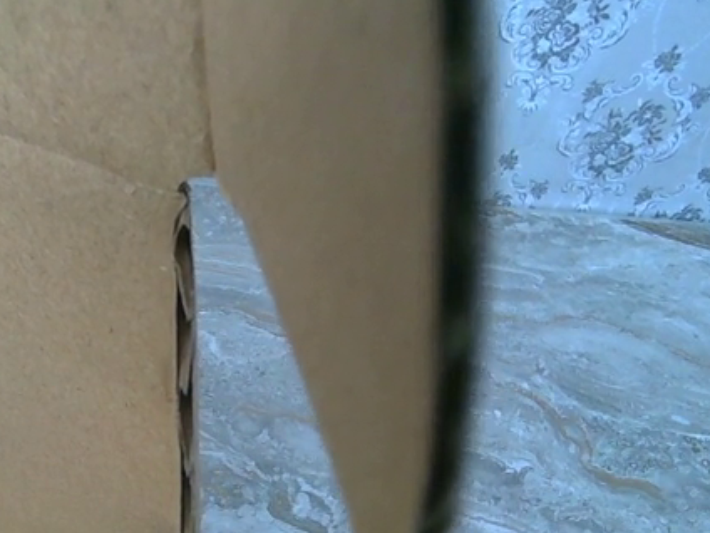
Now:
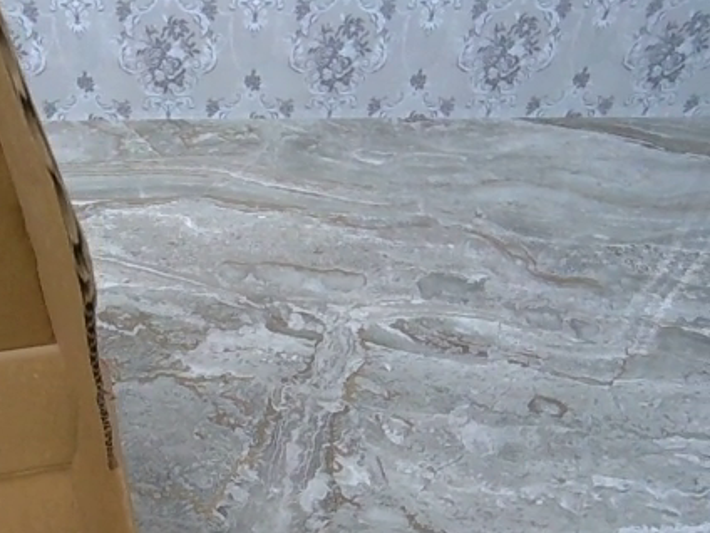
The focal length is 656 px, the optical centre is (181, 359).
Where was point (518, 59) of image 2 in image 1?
[632, 148]
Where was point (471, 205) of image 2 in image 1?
[534, 353]
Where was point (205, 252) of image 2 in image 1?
[222, 390]
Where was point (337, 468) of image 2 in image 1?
out of view
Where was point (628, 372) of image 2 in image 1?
out of view
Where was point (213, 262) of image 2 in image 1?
[229, 407]
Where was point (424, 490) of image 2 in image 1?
out of view
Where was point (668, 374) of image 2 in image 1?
out of view
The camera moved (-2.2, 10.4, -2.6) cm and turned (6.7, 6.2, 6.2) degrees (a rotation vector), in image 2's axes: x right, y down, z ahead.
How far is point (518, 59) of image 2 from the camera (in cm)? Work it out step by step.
Match in image 1: (632, 148)
Lens distortion: small
Corrected for the turn = (632, 148) rotated by (-6.7, -6.2, -6.2) degrees = (504, 201)
Parallax in y = 201 − 59 = 142 px
Pixels from centre = 201 − 359 = -158 px
Depth = (focal length × move down − pixels from centre × move ahead) / parallax = (656 × 10.4 − (-158) × (-2.6)) / 142 = (6822.4 − 410.8) / 142 = 6411.6 / 142 = 45.2 cm
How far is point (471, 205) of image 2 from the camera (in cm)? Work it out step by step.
Match in image 1: (534, 353)
Lens distortion: small
Corrected for the turn = (534, 353) rotated by (-6.7, -6.2, -6.2) degrees = (449, 396)
Parallax in y = 396 − 205 = 191 px
Pixels from centre = 396 − 359 = 37 px
Depth = (focal length × move down − pixels from centre × move ahead) / parallax = (656 × 10.4 − 37 × (-2.6)) / 191 = (6822.4 − (-96.2)) / 191 = 6918.6 / 191 = 36.2 cm
